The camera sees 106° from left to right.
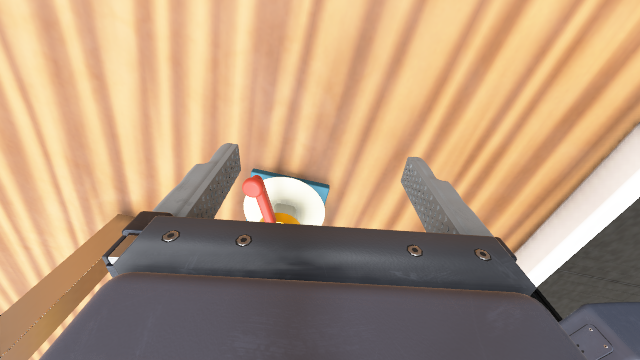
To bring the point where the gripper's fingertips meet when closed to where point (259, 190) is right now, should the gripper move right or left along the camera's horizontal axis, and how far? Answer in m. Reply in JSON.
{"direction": "left", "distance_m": 0.063}

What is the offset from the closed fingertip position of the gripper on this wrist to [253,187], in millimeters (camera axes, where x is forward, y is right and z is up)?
(81, -69, -19)

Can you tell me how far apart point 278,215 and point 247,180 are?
0.255ft

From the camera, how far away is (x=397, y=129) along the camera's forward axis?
0.302 m

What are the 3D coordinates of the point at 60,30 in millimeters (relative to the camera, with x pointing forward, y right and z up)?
(256, -275, 158)

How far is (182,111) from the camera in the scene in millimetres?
298

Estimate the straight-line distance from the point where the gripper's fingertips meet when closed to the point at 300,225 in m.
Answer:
0.090

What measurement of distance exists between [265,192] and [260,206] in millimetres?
18

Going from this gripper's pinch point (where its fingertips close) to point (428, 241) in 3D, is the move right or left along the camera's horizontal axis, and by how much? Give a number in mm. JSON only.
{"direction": "right", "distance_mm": 32}

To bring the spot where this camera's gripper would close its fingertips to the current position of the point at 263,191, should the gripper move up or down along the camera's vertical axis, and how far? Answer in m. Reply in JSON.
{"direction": "down", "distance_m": 0.024}

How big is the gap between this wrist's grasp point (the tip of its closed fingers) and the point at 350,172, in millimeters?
176

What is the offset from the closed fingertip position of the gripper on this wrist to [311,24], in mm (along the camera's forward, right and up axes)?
(83, -11, 147)

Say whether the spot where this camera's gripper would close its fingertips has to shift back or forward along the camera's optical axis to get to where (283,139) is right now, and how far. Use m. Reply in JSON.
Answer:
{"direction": "forward", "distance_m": 0.149}

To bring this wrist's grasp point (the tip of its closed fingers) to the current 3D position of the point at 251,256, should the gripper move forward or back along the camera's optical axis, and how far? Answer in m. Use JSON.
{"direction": "back", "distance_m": 0.098}

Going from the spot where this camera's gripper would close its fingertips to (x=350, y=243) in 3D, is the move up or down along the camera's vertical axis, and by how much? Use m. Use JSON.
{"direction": "down", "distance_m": 0.030}

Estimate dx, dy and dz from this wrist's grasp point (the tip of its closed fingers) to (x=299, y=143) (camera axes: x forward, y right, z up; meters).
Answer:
(0.152, -0.029, 0.036)

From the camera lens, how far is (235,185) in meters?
0.352

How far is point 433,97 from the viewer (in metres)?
0.280

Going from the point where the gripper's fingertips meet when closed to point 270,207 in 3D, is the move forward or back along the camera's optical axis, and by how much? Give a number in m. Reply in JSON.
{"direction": "forward", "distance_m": 0.116}
